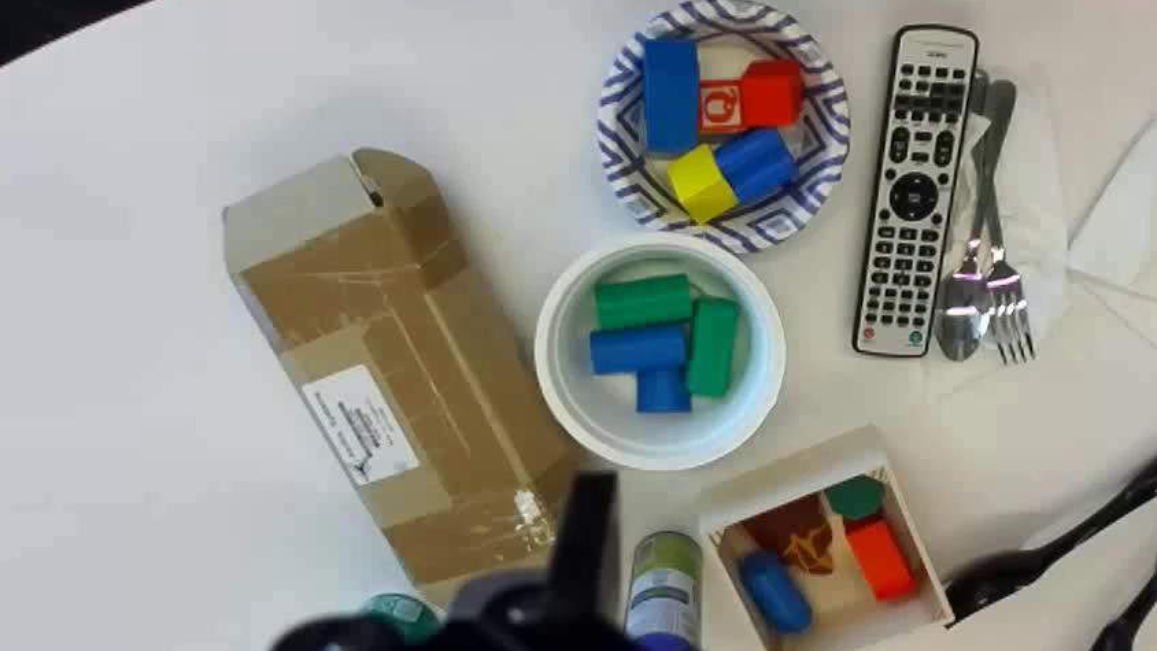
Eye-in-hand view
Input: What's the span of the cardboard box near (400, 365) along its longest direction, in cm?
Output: 27.2 cm
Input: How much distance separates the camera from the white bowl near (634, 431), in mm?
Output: 667 mm
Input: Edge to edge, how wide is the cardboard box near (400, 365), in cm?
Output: 13.7 cm
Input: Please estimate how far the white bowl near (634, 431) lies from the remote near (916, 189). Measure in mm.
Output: 240 mm
